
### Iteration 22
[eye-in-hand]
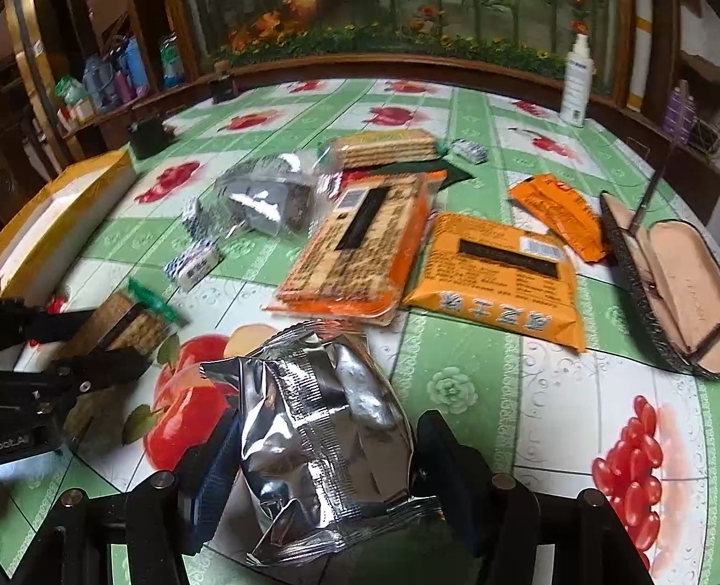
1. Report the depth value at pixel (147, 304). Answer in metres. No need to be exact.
~0.15 m

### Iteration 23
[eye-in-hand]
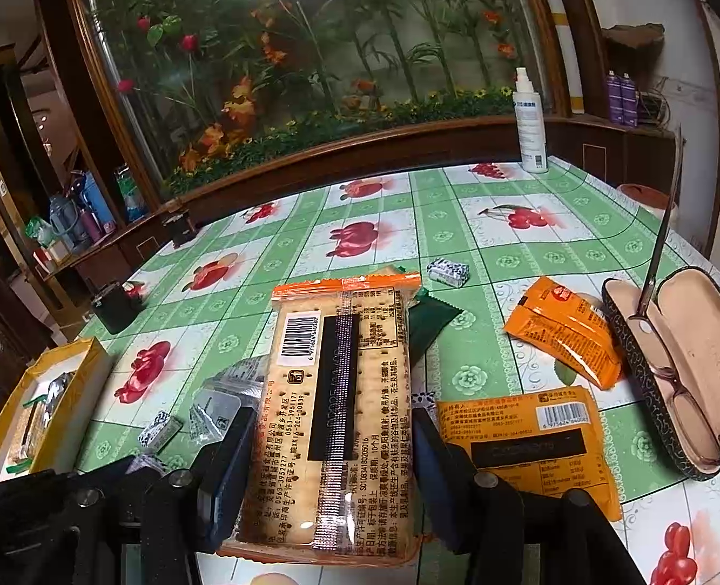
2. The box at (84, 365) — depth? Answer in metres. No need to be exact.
~0.25 m
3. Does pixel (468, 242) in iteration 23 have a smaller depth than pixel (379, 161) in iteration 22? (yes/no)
no
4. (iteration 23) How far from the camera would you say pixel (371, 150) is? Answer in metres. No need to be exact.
~1.14 m
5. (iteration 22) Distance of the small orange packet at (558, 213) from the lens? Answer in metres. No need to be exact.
~0.21 m
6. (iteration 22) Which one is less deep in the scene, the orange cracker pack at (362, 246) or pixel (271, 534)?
pixel (271, 534)
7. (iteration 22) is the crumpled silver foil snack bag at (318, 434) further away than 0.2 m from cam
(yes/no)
no
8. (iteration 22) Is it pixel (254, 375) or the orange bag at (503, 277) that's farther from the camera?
the orange bag at (503, 277)
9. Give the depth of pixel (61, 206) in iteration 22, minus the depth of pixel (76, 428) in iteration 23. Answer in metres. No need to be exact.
0.10 m
